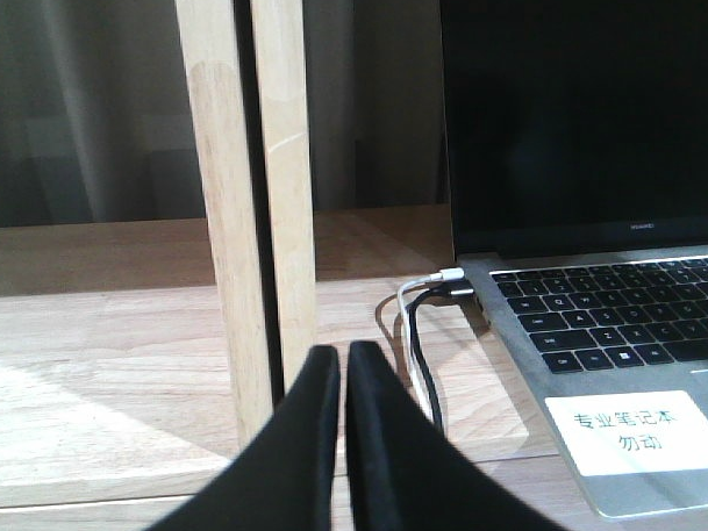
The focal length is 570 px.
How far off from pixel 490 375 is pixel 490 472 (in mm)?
57

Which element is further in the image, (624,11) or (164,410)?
(624,11)

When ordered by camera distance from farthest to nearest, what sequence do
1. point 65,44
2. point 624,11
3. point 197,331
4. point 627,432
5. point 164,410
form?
point 65,44 > point 624,11 > point 197,331 > point 164,410 > point 627,432

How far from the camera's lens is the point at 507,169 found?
1.457 feet

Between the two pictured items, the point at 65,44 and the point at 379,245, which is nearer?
the point at 379,245

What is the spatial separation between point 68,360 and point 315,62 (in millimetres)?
359

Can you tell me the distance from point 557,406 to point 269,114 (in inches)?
8.53

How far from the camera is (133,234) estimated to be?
0.516 metres

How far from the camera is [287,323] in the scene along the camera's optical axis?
25.8 cm

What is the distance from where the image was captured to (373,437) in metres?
0.082

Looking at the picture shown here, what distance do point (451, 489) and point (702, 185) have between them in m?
0.486

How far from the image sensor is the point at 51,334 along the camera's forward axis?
1.273 feet

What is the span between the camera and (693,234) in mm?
469

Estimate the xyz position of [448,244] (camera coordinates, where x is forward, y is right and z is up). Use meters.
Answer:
(0.496, 0.081, 0.018)

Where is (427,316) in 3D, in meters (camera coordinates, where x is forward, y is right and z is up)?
(0.404, 0.051, -0.036)

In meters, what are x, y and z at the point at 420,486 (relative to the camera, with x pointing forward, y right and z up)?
(0.070, 0.008, -0.026)

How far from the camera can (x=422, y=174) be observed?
640mm

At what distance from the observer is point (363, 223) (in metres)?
0.535

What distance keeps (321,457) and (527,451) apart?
263 millimetres

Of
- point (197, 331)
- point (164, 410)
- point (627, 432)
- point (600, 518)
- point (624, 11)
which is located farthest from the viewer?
point (624, 11)

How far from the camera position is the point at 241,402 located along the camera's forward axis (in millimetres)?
272

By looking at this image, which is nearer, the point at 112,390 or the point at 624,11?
the point at 112,390

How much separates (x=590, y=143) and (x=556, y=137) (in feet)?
0.090
